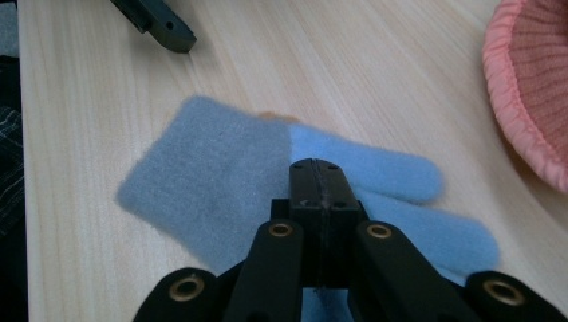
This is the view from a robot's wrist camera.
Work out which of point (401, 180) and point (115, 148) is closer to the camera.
point (401, 180)
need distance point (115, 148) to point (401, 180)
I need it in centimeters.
12.5
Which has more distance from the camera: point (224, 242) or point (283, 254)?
point (224, 242)
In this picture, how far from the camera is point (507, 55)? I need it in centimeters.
11.8
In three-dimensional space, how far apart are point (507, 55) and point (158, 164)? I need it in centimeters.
15.3
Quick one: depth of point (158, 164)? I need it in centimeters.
12.8
